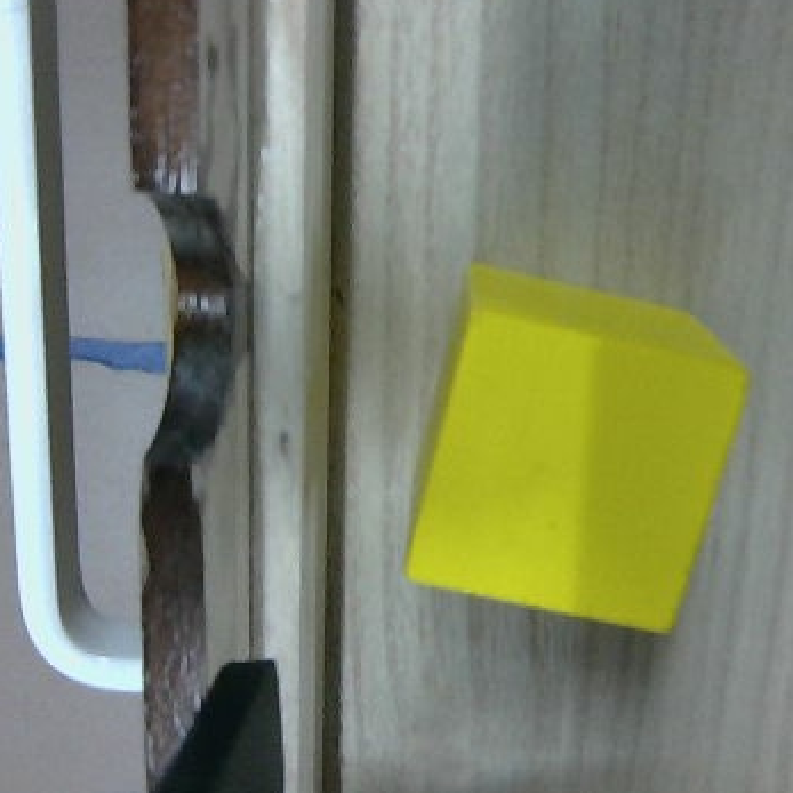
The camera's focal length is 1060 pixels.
> my fingertips and the block, less than 2 cm apart?
no
